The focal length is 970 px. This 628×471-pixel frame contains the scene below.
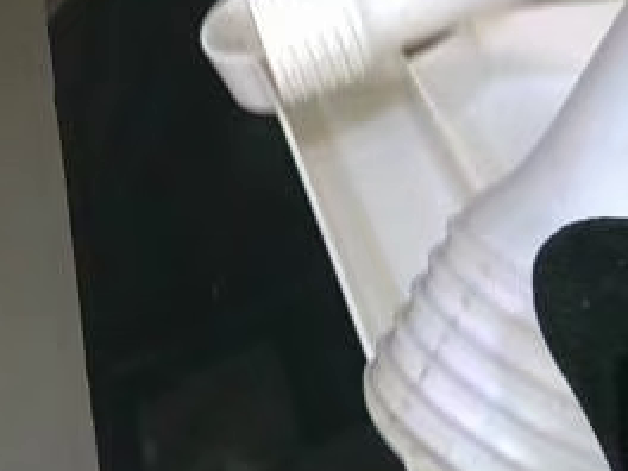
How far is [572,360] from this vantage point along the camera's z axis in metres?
0.100

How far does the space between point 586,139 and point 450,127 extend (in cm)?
11.4

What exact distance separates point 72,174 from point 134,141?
0.033 metres

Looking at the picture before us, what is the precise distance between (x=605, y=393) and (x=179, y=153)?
1.032ft

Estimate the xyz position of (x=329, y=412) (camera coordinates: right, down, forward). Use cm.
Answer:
(0.4, 5.2, 29.5)

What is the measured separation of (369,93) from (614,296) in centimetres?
24.9

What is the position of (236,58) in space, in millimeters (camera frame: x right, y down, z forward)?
(-26, -61, 331)

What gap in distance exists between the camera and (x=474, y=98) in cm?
31.9

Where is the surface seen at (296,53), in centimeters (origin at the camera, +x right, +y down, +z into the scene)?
(-0.5, -5.7, 30.3)

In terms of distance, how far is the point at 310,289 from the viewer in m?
0.323

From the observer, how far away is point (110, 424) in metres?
0.331

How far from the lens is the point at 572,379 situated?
101 mm

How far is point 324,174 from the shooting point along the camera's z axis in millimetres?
325

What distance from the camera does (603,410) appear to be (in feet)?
0.310

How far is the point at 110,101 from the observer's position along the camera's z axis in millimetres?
440

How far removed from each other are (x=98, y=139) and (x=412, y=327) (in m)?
0.233

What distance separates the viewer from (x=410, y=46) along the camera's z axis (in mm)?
323
